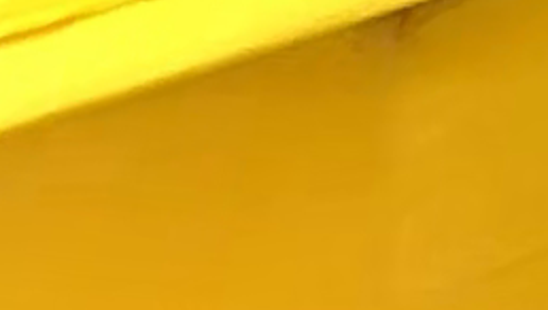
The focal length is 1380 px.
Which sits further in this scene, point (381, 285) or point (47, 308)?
point (381, 285)

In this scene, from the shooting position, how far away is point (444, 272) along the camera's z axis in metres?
0.53

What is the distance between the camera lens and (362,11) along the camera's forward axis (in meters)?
0.42

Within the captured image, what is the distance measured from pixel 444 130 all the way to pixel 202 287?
0.10m

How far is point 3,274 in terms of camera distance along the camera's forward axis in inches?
17.77

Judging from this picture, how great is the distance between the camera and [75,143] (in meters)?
0.41

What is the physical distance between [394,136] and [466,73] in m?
0.03

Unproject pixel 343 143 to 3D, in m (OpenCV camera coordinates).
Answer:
(0.023, -0.004, 0.465)

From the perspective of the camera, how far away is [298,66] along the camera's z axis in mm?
424

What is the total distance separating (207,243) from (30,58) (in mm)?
104

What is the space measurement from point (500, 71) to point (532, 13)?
0.03 meters

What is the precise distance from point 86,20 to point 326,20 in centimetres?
7.1

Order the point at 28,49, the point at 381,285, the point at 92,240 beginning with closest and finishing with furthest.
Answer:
the point at 28,49
the point at 92,240
the point at 381,285

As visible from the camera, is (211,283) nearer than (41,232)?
No

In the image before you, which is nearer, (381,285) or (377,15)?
(377,15)

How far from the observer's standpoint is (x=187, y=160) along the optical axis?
0.44 m

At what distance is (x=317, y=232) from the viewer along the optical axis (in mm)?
495

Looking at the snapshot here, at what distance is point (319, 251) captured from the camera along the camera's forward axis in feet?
1.65

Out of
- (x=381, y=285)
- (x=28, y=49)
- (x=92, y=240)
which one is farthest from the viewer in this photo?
(x=381, y=285)

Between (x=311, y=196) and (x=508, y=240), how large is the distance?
0.09m

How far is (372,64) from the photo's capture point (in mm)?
439

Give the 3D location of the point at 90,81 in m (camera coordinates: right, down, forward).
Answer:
(-0.053, -0.021, 0.405)

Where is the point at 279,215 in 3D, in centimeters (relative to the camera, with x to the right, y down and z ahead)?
(0.2, 2.1, 48.2)
